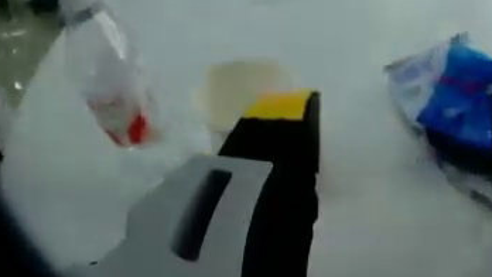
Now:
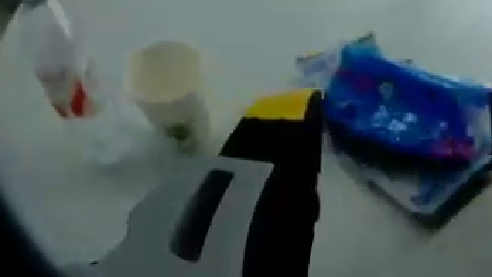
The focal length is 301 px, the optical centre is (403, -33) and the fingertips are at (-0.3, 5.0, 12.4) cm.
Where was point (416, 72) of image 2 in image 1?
out of view
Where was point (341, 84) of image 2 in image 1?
[446, 89]
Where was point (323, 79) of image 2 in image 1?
[426, 86]
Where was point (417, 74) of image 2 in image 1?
out of view
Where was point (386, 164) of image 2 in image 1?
out of view
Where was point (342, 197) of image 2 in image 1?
[439, 206]
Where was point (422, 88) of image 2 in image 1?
out of view
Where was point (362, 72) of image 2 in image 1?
[468, 76]
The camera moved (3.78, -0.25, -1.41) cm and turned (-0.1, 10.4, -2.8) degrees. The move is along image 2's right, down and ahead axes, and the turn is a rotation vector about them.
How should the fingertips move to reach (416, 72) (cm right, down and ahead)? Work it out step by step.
Match in image 1: out of view, so can't triangulate
Depth by eye ≈ 23.8 cm
Right of the camera ≈ 1.0 cm
Down from the camera ≈ 8.7 cm
Offset = (right, down, depth) − fingertips = (1.0, 8.7, 23.8) − (-0.3, 5.0, 12.4) = (1.3, 3.7, 11.4) cm
Would the fingertips close on that exact spot? no
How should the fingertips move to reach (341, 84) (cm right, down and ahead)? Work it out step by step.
Match in image 1: (446, 89)
Lens distortion: too large to triangulate
Depth by eye ≈ 23.1 cm
Right of the camera ≈ -5.1 cm
Down from the camera ≈ 9.6 cm
Offset = (right, down, depth) − fingertips = (-5.1, 9.6, 23.1) − (-0.3, 5.0, 12.4) = (-4.8, 4.6, 10.7) cm
Would the fingertips close on that exact spot? no
